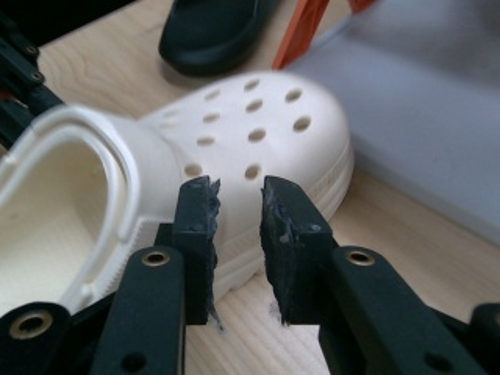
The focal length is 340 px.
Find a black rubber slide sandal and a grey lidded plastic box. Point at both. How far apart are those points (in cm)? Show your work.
Black rubber slide sandal: at (216, 32), depth ≈ 28.6 cm
Grey lidded plastic box: at (442, 133), depth ≈ 21.0 cm
Gap in the image plane ≈ 17.1 cm
Depth gap = 28.6 - 21.0 = 7.6 cm
Distance = √(gap in the image plane² + depth gap²) = √(17.1² + 7.6²) = 18.7 cm
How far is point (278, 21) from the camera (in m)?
0.336
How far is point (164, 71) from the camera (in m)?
0.311
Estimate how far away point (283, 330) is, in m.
0.164
